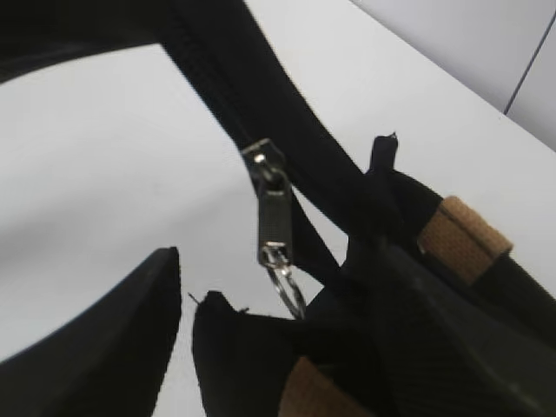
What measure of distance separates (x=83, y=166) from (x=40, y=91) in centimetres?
12.6

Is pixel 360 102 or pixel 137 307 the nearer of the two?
pixel 137 307

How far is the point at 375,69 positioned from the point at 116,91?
0.870ft

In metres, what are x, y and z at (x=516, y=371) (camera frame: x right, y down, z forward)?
(0.036, 0.027, 0.065)

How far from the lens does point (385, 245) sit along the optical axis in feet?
0.387

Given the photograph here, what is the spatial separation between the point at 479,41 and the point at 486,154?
0.126 meters

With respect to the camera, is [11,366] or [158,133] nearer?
[11,366]

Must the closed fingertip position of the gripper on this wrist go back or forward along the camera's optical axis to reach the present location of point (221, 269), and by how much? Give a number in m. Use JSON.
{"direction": "forward", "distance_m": 0.202}

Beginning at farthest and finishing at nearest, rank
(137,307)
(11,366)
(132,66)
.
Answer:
1. (132,66)
2. (137,307)
3. (11,366)

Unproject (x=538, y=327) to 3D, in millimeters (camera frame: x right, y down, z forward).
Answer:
(72, 38, 120)

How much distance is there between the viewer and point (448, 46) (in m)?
0.442

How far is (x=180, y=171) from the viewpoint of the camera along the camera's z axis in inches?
14.89

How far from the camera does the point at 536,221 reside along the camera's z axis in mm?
322

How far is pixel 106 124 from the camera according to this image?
0.417 m

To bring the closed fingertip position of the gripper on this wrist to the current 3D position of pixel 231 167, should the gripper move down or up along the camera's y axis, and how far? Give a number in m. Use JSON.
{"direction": "up", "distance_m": 0.048}

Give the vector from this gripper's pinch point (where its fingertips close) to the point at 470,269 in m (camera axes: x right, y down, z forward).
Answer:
(0.061, -0.001, 0.014)

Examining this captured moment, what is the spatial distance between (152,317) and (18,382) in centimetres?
3.5

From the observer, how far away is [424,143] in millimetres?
371

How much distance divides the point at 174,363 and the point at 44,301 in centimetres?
11.3

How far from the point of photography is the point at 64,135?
0.412m

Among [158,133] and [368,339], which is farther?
[158,133]

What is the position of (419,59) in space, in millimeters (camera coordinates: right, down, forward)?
(140, -134, 432)

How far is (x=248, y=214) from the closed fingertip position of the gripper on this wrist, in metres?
0.229

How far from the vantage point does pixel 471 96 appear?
15.66 inches

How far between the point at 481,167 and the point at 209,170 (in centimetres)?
22.9

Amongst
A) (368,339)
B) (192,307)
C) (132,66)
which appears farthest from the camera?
(132,66)

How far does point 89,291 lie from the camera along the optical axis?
32.1 centimetres
